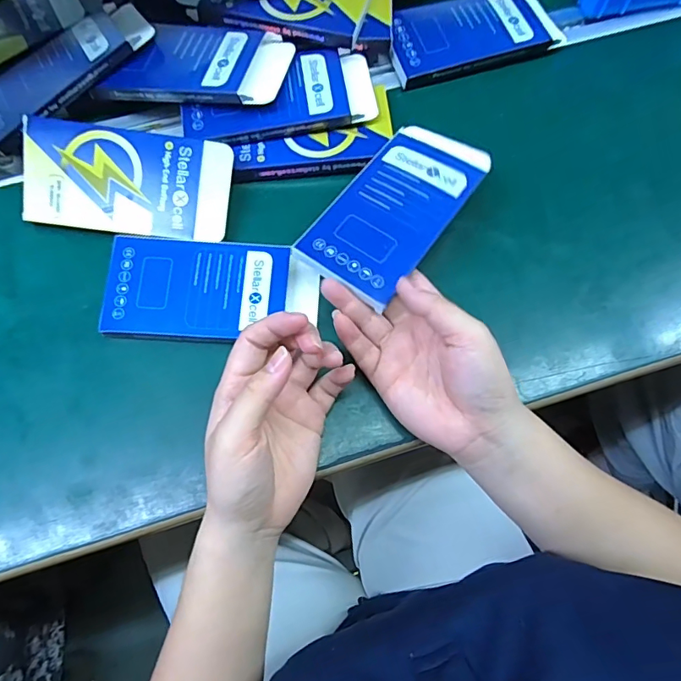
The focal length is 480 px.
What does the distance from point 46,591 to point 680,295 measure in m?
0.726

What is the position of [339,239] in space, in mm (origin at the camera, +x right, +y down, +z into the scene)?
(-2, -69, 342)

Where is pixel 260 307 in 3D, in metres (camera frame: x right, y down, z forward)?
(-0.060, -0.023, 0.350)

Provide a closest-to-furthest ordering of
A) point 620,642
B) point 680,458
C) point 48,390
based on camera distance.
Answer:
point 620,642
point 48,390
point 680,458

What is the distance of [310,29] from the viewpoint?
412 millimetres

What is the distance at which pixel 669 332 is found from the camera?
37.1 cm

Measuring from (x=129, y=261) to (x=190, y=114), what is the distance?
133 millimetres

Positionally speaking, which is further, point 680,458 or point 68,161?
point 680,458

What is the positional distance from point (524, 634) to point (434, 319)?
0.179 meters

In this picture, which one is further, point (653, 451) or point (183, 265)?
point (653, 451)

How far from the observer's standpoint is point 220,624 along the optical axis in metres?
0.275

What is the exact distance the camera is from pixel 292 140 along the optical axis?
0.401 m

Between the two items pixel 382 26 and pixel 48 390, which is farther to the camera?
pixel 382 26

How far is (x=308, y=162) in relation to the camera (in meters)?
0.397

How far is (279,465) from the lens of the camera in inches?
11.59

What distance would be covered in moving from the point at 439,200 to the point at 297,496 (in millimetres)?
229

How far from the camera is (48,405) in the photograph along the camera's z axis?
33.1cm

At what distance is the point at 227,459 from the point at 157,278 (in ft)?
0.548

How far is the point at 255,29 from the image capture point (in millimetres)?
409

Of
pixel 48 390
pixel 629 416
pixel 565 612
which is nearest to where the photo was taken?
pixel 565 612

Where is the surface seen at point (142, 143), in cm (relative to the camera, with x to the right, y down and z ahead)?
(-15.2, -14.9, 37.0)

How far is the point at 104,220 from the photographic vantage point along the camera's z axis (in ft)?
1.208

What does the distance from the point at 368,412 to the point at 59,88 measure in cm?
34.7
